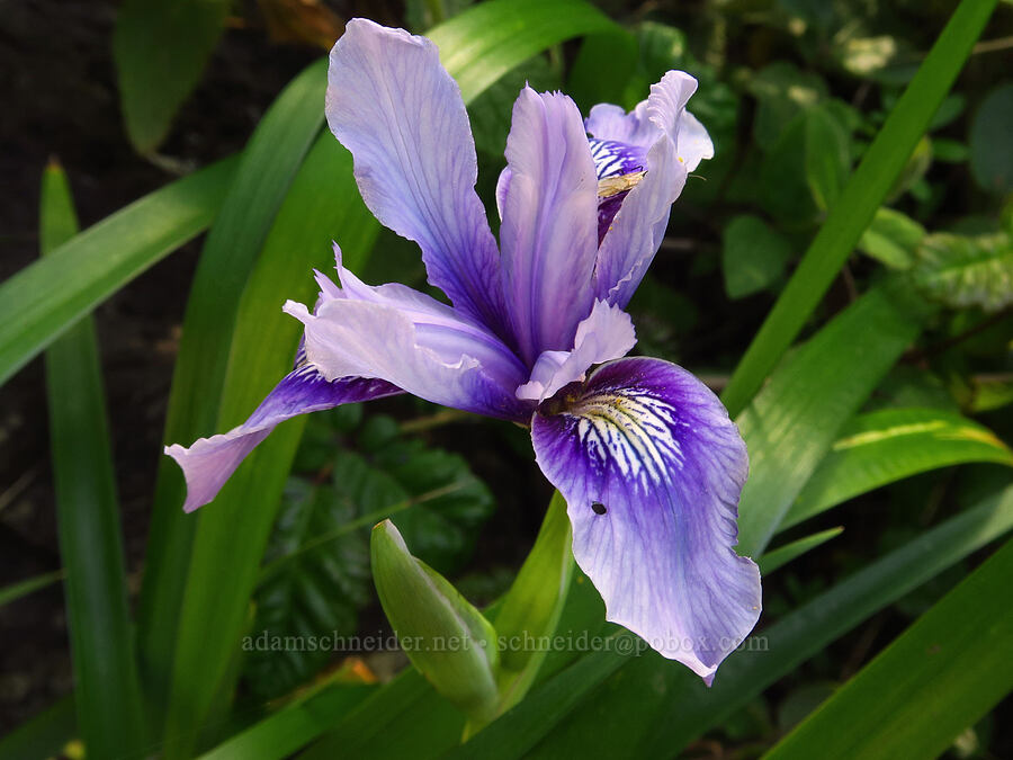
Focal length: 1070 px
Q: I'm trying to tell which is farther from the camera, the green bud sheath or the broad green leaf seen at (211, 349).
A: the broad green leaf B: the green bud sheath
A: A
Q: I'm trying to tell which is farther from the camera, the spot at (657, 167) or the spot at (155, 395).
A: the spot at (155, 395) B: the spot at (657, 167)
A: A
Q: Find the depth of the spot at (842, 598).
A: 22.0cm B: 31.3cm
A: A
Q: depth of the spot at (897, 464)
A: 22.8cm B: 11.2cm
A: A
